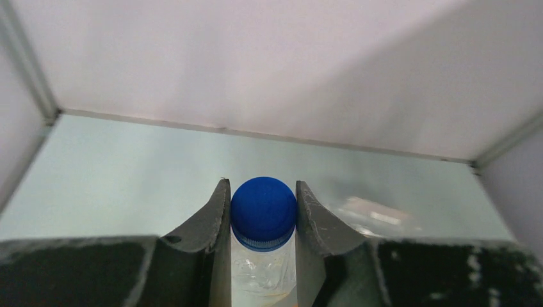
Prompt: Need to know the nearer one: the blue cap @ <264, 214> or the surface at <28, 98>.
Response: blue cap @ <264, 214>

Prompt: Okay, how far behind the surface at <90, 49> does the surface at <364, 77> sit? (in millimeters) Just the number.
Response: 92

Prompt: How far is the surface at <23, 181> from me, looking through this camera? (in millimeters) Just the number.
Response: 487

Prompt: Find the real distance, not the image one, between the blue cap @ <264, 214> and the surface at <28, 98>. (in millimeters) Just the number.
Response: 657

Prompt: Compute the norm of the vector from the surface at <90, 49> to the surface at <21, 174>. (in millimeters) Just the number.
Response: 265

